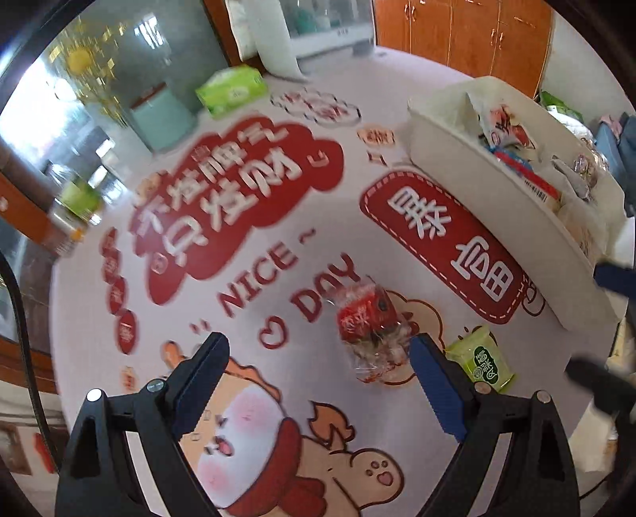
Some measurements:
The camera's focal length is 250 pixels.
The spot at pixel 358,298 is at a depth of 18.4 cm.
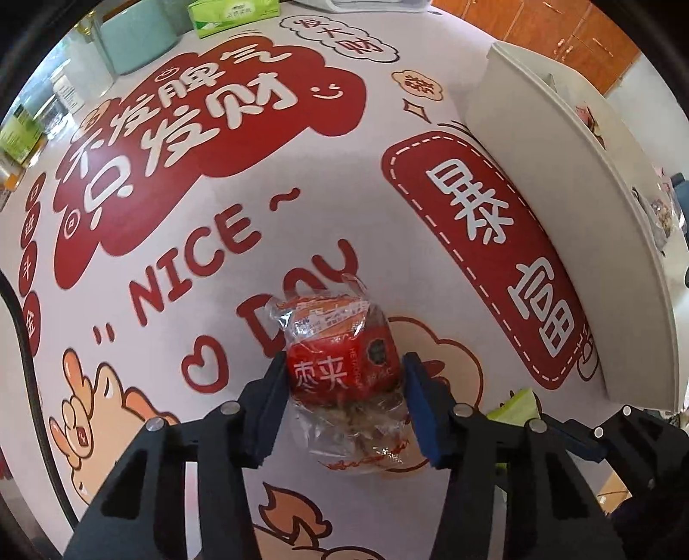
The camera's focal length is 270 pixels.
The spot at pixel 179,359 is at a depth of 11.8 cm.
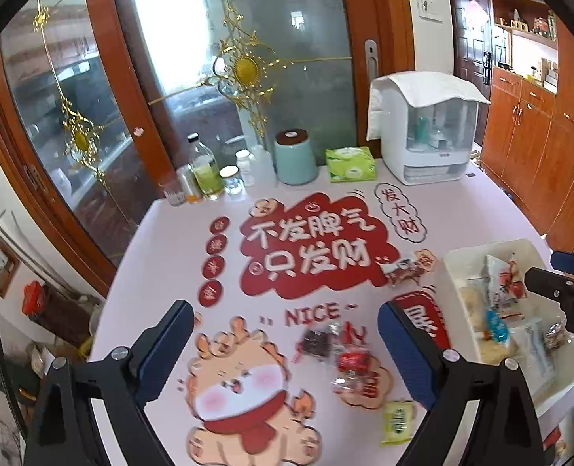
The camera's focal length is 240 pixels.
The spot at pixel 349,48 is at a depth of 49.9 cm.
